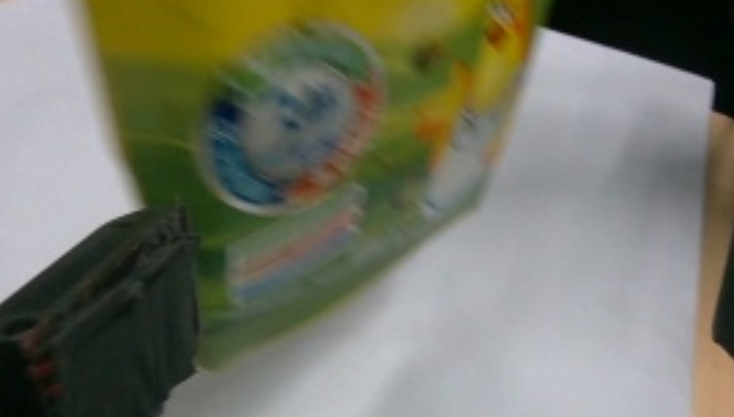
**Question:** Say whether point x=469, y=363 sits closer to the lens than point x=190, y=61 does. True or false?
**Answer:** False

**Question:** How far back from the lens is point x=47, y=407 (cm)?
**Answer:** Approximately 6 centimetres

**Question:** How much distance separates the camera from point x=642, y=91 (cm)?
**Answer:** Approximately 45 centimetres

**Question:** How far away from the viewer does point x=680, y=218 sit (cm)?
**Answer:** Approximately 34 centimetres

**Question:** Which of point x=379, y=325 and point x=83, y=48 is at the front, depth-wise?
**Answer:** Point x=379, y=325

